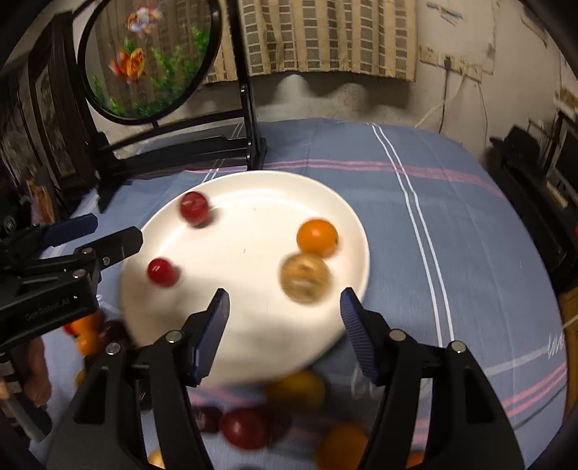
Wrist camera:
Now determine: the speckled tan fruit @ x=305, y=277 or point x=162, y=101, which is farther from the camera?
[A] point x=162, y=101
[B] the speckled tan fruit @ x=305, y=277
A
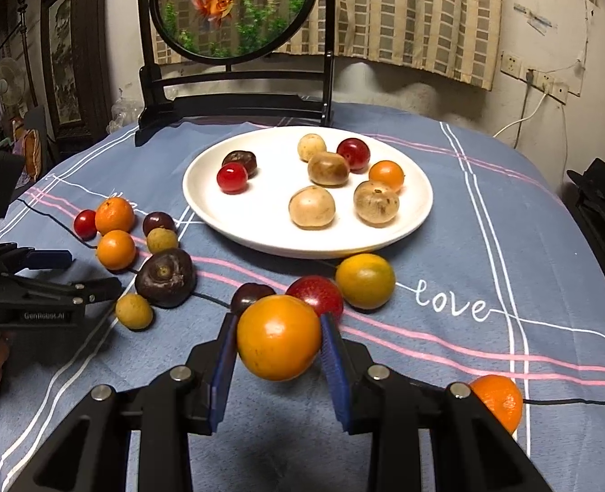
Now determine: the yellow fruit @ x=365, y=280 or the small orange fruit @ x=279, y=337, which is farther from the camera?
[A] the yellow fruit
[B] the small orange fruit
A
